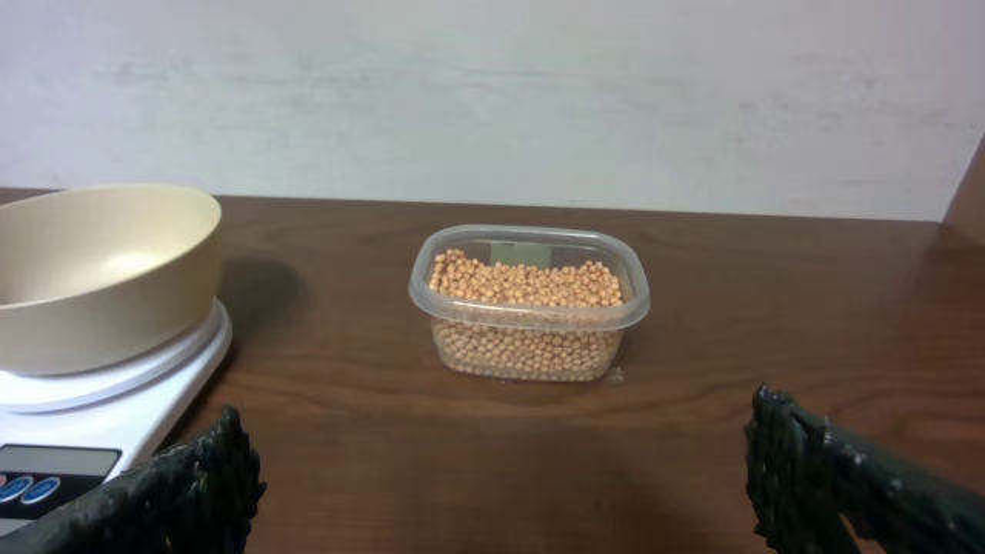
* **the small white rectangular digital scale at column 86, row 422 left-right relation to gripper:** left
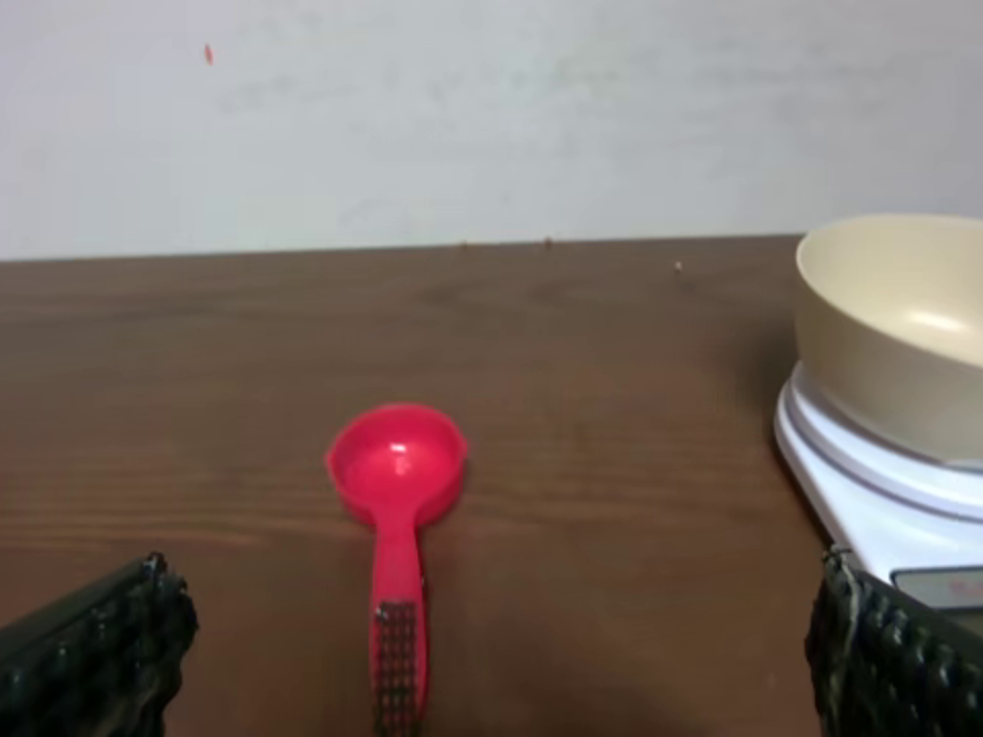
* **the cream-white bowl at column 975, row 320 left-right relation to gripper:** right
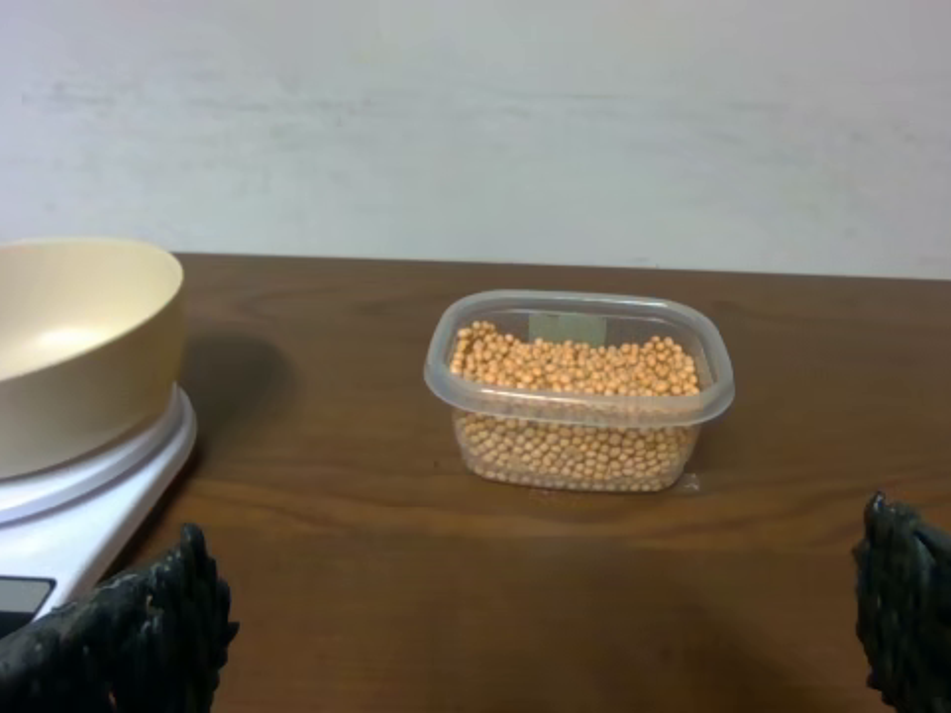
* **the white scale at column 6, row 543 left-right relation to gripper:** left
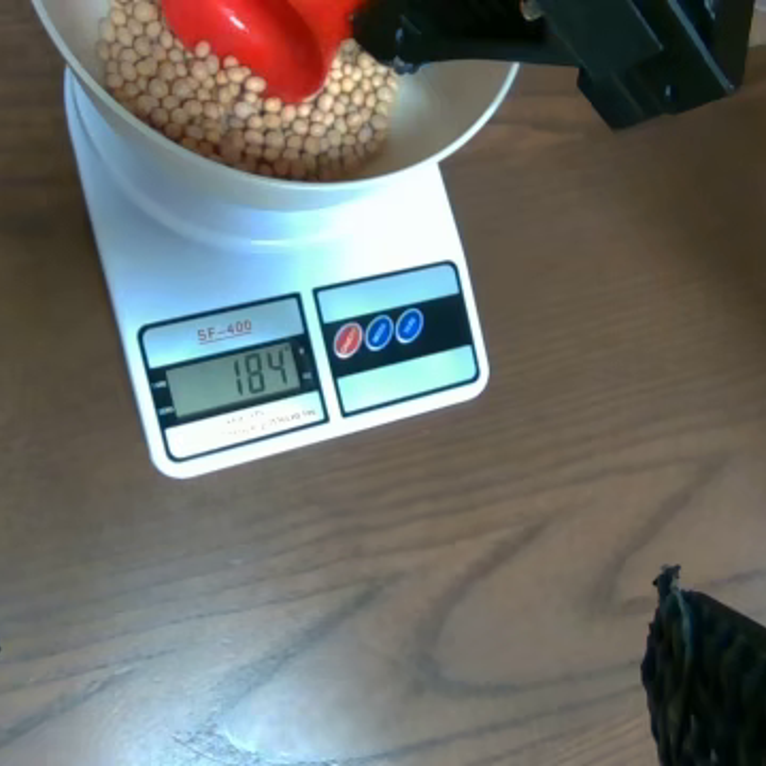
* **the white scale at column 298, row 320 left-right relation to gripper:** left
